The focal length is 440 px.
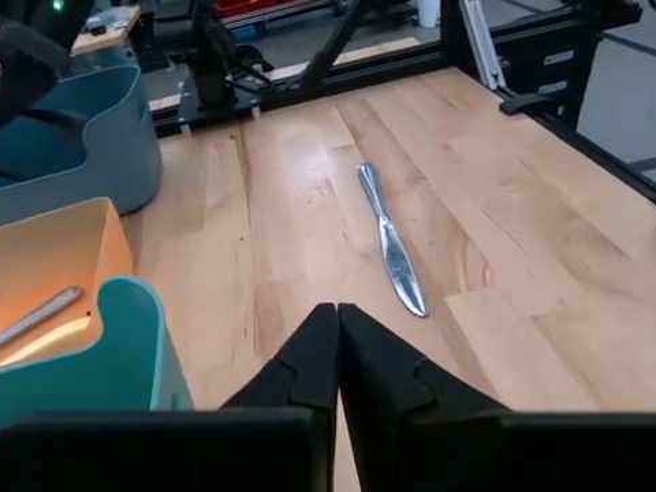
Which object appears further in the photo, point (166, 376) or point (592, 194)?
point (592, 194)

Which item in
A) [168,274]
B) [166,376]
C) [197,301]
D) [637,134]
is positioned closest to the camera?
[166,376]

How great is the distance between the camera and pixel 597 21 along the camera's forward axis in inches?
27.72

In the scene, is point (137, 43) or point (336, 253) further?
point (137, 43)

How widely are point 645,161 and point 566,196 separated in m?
1.81

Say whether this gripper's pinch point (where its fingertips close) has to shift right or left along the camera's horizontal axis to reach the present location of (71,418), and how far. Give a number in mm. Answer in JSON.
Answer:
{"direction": "left", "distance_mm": 23}

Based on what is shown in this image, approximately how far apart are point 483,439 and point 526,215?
1.309 ft

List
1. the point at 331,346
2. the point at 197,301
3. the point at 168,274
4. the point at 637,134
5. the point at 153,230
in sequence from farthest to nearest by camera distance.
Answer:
the point at 637,134
the point at 153,230
the point at 168,274
the point at 197,301
the point at 331,346

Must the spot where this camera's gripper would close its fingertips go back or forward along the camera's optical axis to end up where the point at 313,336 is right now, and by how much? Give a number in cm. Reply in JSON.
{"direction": "back", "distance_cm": 2.5}

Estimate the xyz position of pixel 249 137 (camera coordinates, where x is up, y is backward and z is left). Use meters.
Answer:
(0.153, -0.619, 0.111)

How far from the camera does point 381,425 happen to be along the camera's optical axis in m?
0.07

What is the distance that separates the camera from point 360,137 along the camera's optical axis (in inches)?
22.28

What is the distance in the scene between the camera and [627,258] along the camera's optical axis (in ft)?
1.13

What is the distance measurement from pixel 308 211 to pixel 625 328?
11.01 inches

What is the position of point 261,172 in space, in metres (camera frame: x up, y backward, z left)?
(0.088, -0.532, 0.081)

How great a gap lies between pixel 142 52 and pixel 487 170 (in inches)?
85.38

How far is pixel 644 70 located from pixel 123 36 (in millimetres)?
2651

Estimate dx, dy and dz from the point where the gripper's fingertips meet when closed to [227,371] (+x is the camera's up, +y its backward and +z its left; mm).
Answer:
(-70, -203, 75)

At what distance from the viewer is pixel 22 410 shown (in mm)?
250

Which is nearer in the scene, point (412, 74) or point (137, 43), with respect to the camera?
point (412, 74)

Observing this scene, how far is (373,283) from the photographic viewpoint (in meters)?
0.36

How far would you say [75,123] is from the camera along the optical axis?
0.54 metres

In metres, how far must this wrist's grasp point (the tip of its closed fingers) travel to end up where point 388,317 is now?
0.23

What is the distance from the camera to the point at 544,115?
0.53 m

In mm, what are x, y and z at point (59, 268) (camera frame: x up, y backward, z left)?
(-22, -415, 264)

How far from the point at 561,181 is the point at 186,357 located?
371 millimetres

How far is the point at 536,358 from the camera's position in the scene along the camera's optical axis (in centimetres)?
28.9
